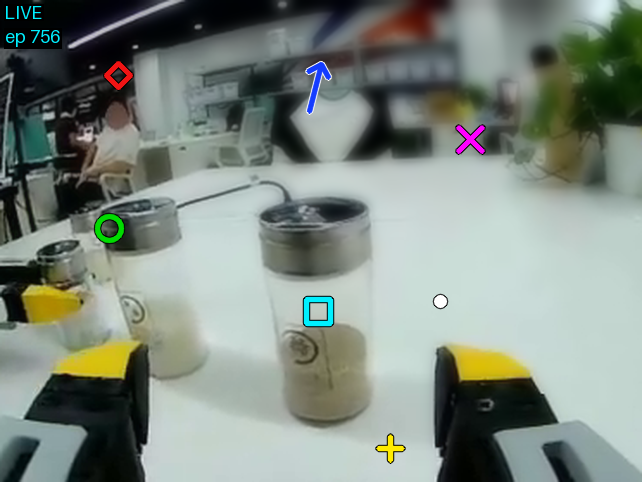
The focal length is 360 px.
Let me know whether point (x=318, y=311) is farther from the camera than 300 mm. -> No
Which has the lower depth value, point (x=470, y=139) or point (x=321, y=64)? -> Point (x=470, y=139)
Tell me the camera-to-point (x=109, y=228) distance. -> Roughly 197 mm
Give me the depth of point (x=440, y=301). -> Roughly 311 mm
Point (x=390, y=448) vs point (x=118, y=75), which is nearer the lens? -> Point (x=390, y=448)
